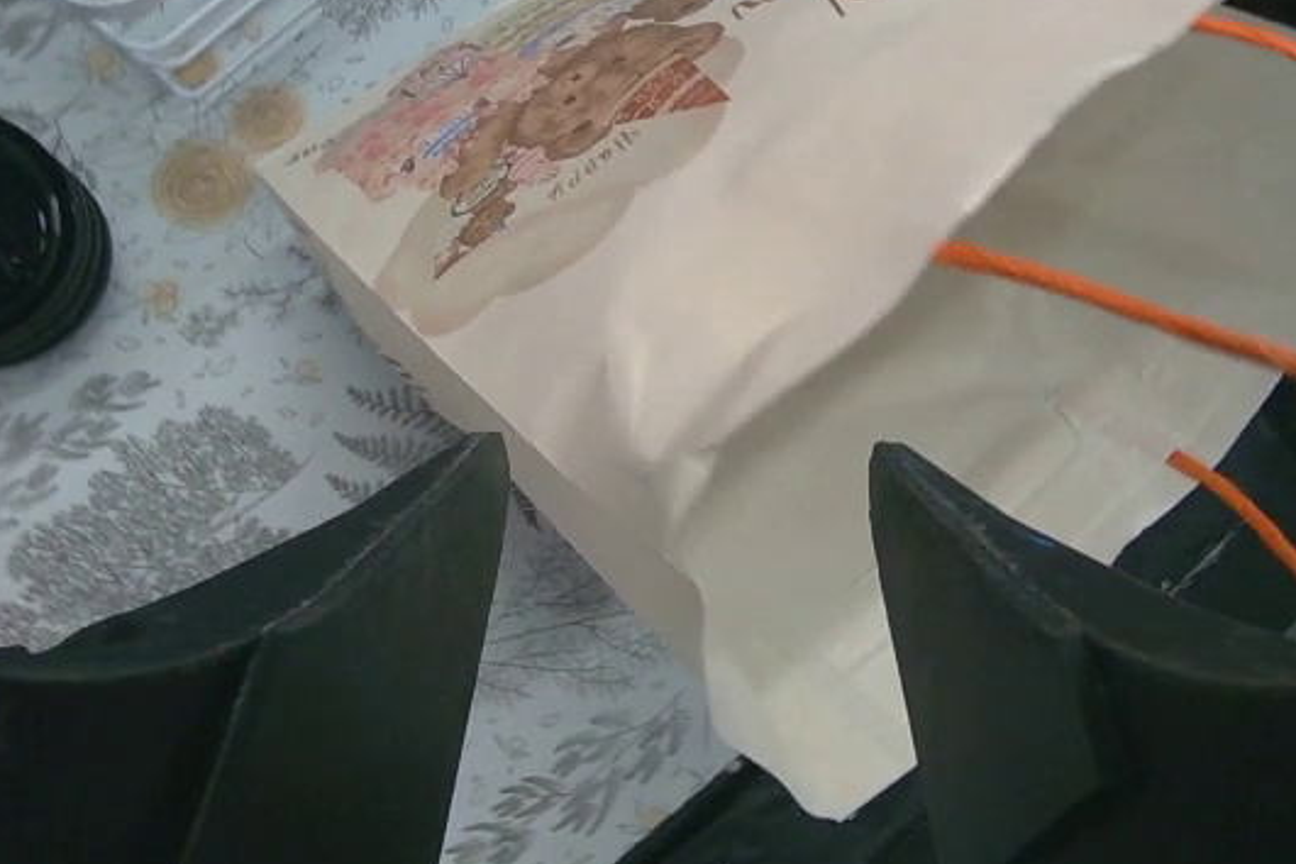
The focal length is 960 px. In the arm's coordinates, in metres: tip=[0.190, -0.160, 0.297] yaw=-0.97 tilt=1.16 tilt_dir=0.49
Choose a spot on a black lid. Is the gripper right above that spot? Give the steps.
Black lid: pixel (20, 237)
Spot straight below the gripper: (662, 472)
Gap right in the image: about -0.195 m
Gap up in the image: about 0.106 m
Image right, in the arm's axes = (cos(yaw), sin(yaw)) = (cos(-0.97), sin(-0.97)) = (0.565, -0.825)
Image up, in the arm's axes = (-sin(yaw), cos(yaw)) = (0.825, 0.565)
Move = gap right * image right + gap up * image up = -0.195 * (0.565, -0.825) + 0.106 * (0.825, 0.565) = (-0.023, 0.221) m
New position = tip + move = (0.190, -0.160) + (-0.023, 0.221) = (0.167, 0.061) m
Distance to move = sqrt((-0.023)^2 + 0.221^2) = 0.222 m
Lined up (within 0.02 m)? 0.222 >= 0.02, so no
